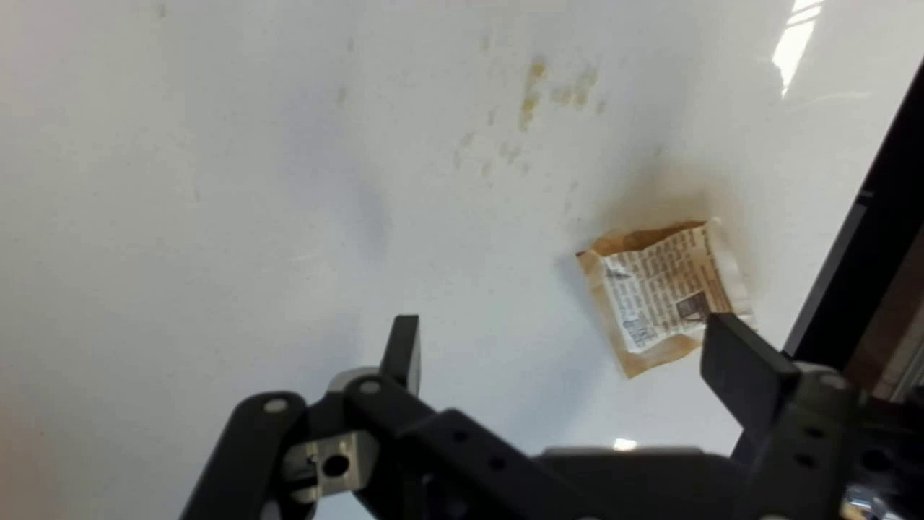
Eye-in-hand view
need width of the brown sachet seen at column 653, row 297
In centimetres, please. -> Around 5.1 centimetres.
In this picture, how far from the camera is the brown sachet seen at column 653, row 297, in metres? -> Around 0.180 metres.
